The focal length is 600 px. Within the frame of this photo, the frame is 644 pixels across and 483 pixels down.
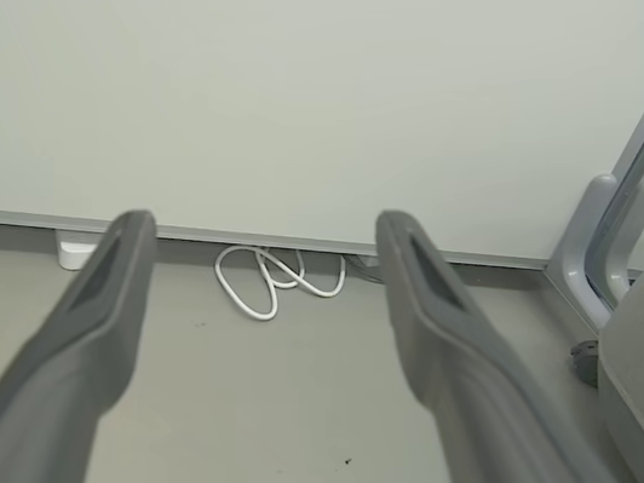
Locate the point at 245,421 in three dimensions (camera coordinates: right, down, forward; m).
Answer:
(-0.087, 0.203, 0.687)

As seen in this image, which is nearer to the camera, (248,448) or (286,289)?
(248,448)

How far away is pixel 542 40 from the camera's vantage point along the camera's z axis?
73.1cm

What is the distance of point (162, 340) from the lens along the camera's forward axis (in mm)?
755

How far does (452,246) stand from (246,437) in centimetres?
42.8

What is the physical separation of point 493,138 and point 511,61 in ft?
0.361

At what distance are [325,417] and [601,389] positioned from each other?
33.2cm

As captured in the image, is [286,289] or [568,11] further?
[286,289]

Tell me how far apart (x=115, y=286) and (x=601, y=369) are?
751 millimetres

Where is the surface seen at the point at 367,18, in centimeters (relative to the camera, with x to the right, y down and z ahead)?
(5.4, -26.2, 67.8)

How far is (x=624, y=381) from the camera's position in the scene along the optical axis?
2.252 feet

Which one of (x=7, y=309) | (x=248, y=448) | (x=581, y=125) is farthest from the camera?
(x=581, y=125)

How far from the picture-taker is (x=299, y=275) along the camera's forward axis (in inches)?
36.02

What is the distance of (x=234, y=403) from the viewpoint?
70.2 centimetres

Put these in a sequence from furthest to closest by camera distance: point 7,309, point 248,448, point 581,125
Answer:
point 581,125 → point 7,309 → point 248,448

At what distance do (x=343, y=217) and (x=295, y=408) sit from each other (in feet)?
0.898

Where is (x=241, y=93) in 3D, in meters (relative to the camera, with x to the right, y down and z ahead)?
(-0.099, -0.182, 0.712)

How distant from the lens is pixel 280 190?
80.8 centimetres

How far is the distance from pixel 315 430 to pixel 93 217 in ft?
1.305

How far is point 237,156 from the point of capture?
765mm

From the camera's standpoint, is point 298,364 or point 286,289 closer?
point 298,364

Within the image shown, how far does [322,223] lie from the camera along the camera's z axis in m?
0.853

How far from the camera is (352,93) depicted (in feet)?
2.410
